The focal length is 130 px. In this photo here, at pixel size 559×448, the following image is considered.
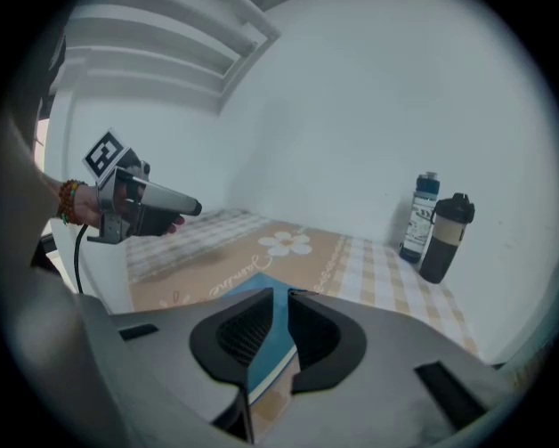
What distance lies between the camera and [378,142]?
366 millimetres

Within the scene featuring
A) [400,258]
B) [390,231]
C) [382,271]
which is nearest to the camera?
[382,271]

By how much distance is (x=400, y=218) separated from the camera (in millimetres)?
386

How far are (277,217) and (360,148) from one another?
18.80 inches

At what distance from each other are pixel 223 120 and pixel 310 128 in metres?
0.64

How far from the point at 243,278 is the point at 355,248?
0.35m

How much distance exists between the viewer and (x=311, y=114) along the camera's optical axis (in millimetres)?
460

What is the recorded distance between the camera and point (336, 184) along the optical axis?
488 mm

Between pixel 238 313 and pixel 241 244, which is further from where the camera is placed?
pixel 241 244

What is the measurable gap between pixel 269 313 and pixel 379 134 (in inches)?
23.30

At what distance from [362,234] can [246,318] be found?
0.53m

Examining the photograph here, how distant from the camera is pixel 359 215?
467 mm

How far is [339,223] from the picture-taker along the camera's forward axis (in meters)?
0.51

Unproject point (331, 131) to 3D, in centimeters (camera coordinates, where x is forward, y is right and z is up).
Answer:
(44.2, 20.3, 36.3)

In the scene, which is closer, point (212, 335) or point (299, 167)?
point (212, 335)

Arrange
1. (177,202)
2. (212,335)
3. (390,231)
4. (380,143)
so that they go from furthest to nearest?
(390,231)
(380,143)
(177,202)
(212,335)

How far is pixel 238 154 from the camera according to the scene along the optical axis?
2.374 ft

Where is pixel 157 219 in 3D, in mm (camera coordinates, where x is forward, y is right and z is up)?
(162, -185, 6)

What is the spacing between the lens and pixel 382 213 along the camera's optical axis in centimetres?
41.9

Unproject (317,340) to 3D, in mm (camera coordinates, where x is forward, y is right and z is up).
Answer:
(62, 22, -68)

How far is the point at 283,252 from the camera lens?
374mm

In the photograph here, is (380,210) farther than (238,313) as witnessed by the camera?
Yes

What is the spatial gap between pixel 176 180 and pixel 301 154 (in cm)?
71.9
